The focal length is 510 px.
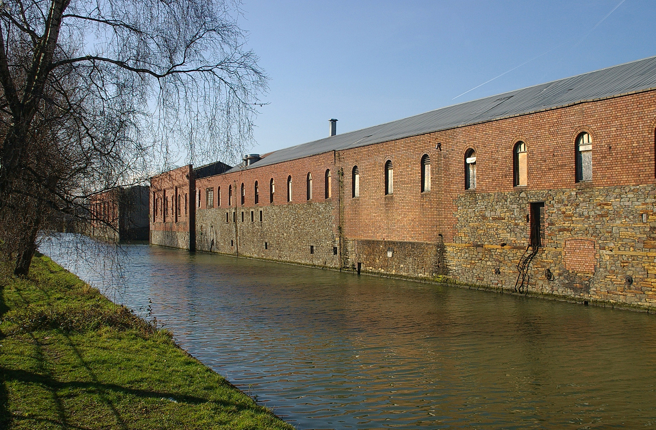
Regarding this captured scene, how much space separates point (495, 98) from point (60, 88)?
18.1 meters

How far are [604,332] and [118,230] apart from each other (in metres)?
9.06

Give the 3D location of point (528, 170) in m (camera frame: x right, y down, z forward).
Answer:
(5.92, -1.30, 15.25)

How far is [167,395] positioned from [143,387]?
1.21ft

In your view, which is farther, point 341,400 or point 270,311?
point 270,311

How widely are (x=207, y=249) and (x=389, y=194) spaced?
23749 millimetres

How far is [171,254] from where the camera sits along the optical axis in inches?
1477

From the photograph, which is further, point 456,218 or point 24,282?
point 456,218

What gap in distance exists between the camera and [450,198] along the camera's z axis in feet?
58.5

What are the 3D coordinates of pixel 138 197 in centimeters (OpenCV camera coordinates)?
(-253, -23, 684)

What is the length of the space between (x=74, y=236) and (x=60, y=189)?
1.12 m

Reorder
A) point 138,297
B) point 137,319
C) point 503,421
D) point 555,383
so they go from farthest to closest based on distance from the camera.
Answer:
point 138,297 > point 137,319 > point 555,383 > point 503,421

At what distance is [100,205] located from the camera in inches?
283

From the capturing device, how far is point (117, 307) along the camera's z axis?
10.8m

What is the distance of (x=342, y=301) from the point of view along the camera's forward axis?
14.3 m

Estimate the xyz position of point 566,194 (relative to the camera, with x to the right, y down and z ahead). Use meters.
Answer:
(6.53, -0.56, 14.16)

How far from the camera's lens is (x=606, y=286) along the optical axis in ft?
42.6

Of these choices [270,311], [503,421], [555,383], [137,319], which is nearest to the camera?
[503,421]

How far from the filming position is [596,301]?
43.2 feet

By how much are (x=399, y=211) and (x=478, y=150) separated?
14.6 ft

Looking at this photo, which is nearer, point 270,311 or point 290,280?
point 270,311

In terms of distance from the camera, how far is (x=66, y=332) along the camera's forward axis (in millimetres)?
8252

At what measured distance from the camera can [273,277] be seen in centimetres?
2112
